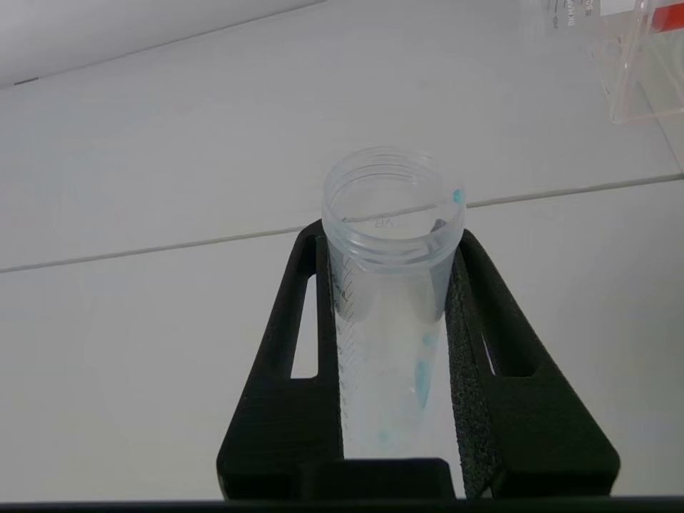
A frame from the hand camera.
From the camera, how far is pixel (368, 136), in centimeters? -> roughly 47.6 centimeters
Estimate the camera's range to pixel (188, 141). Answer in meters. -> roughly 0.562 meters
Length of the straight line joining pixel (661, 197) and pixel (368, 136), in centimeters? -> roughly 26.7 centimeters
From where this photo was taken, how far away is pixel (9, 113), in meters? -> roughly 0.730 meters
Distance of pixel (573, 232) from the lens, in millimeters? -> roughly 361 millimeters
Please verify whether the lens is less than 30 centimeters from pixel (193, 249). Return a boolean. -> false
